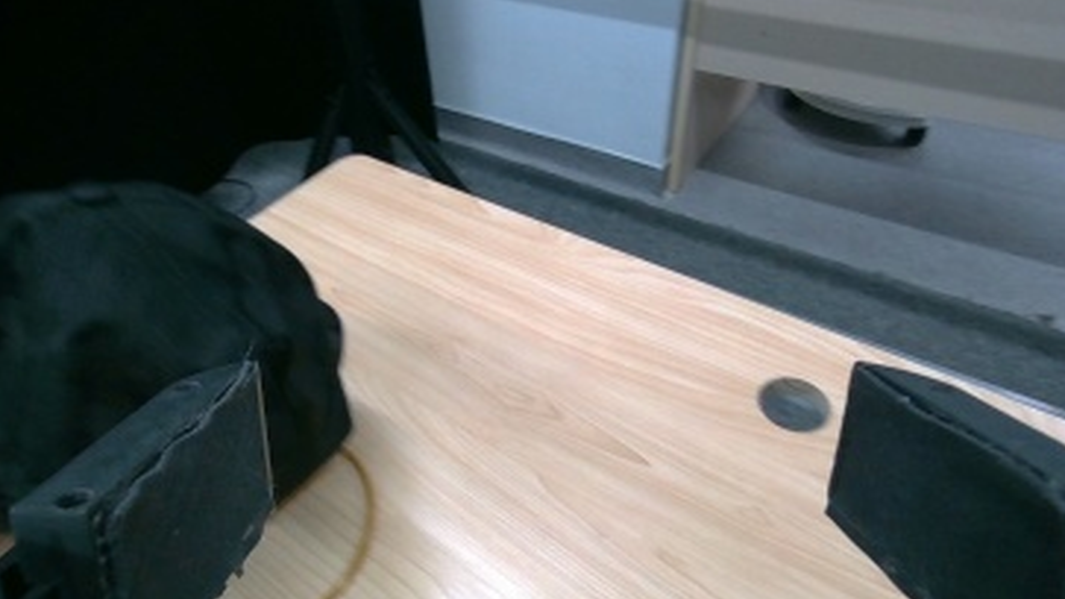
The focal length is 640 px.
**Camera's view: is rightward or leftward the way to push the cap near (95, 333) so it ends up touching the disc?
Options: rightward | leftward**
rightward

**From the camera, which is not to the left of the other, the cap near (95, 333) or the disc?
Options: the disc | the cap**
the disc

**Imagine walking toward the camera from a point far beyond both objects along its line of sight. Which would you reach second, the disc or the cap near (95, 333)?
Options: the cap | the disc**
the cap

